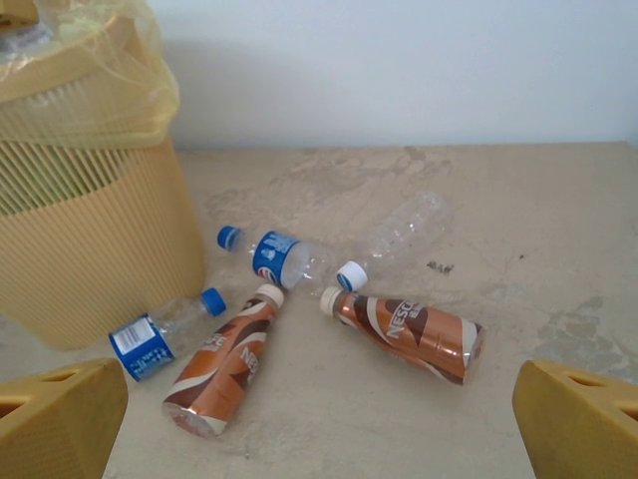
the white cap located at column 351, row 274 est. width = 0.029 m
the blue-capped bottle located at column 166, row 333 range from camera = 0.390 m
